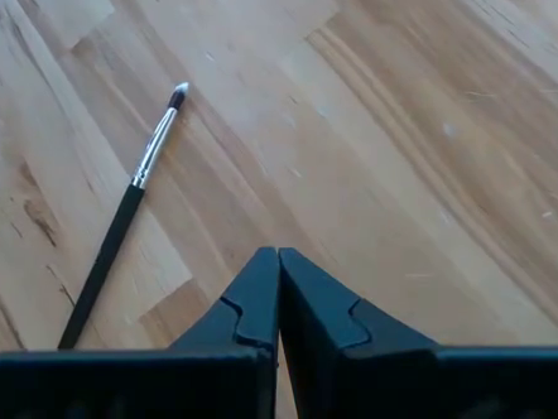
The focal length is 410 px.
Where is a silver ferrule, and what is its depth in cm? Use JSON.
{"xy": [164, 126], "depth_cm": 19.2}
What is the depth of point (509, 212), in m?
0.150
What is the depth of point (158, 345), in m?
0.176
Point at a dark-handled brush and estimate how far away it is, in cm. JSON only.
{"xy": [125, 215], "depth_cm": 18.9}
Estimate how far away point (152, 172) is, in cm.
19.3
